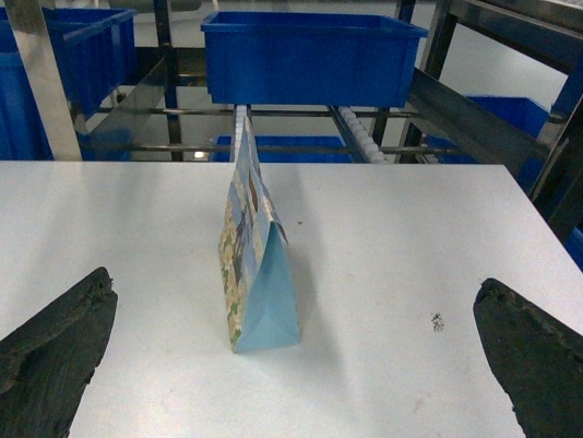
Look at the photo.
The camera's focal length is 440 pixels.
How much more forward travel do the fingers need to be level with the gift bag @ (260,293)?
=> Around 15.6 centimetres to go.
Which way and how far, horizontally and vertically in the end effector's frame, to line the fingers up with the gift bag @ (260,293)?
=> It's 0.9 centimetres left and 15.3 centimetres down in the gripper's frame.
